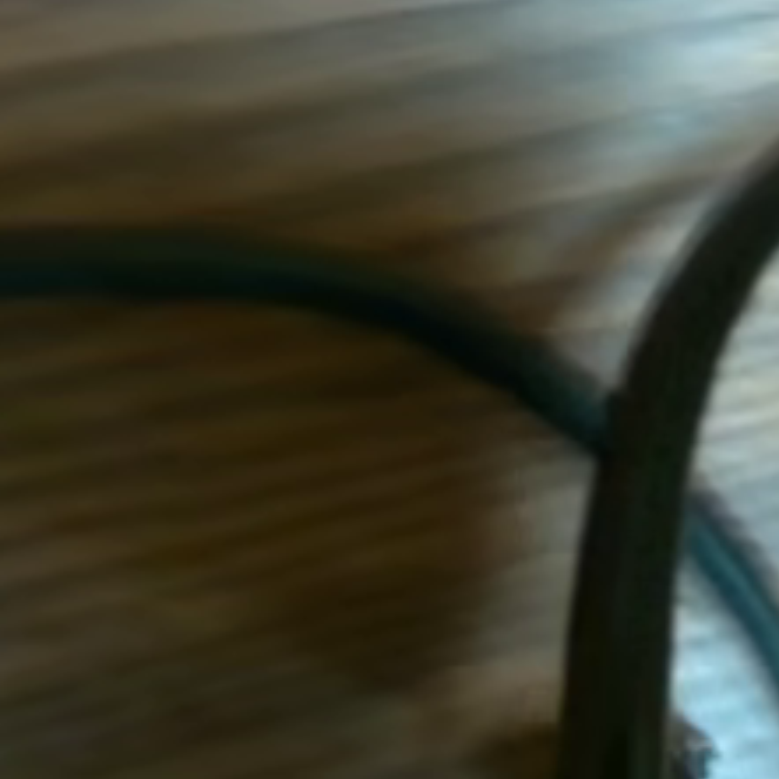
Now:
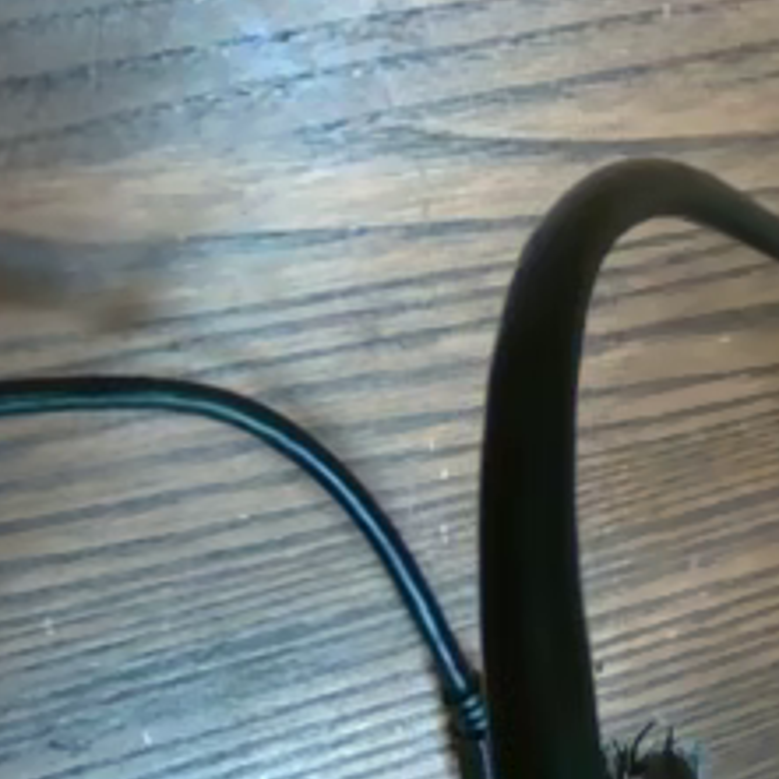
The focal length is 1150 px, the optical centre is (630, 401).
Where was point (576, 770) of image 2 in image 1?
on the gripper
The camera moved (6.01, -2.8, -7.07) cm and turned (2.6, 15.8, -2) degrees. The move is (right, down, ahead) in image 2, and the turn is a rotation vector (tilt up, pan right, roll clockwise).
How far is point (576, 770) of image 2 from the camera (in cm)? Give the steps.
In image 1: it moves with the camera, so can't triangulate
Depth ≈ 7.0 cm
